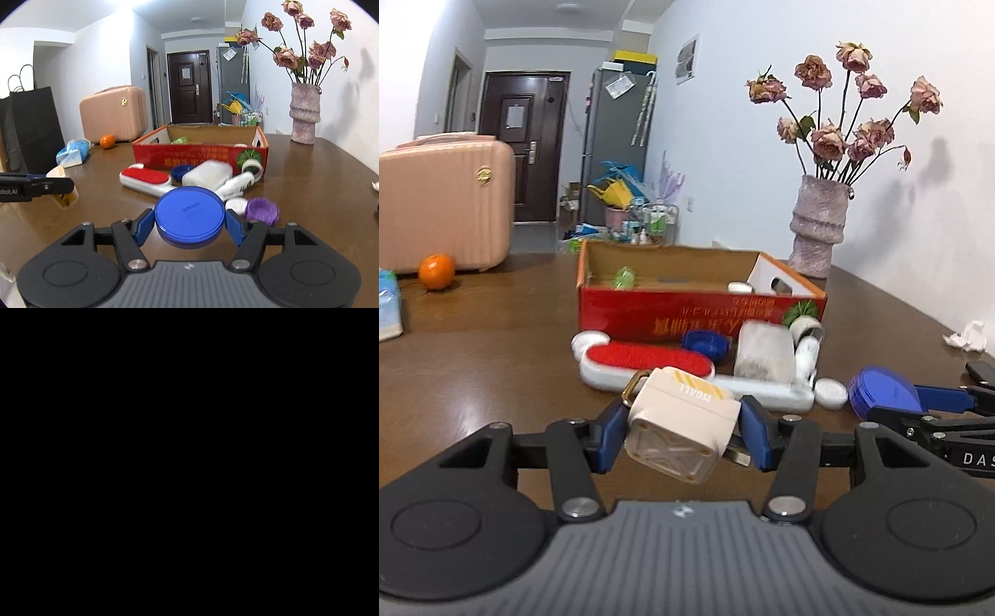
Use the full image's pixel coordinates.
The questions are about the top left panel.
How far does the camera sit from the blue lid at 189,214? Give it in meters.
0.132
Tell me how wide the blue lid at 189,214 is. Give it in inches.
2.1
